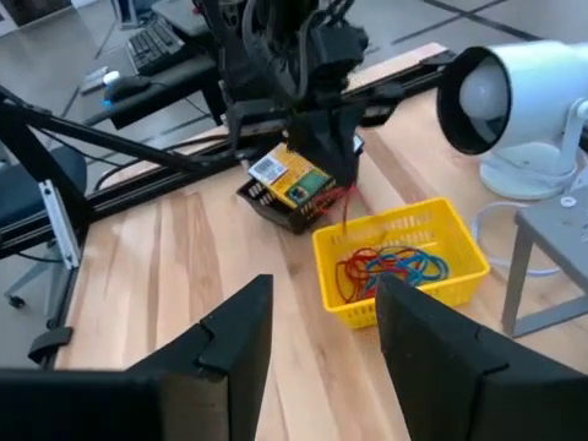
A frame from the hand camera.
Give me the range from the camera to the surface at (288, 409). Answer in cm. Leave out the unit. 37.3
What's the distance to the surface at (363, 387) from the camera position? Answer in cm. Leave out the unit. 36.8
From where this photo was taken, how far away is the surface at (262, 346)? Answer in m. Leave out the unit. 0.086
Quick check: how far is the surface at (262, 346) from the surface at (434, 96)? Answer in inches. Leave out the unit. 28.0
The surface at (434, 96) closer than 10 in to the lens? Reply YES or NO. NO
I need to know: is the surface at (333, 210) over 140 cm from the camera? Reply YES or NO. NO
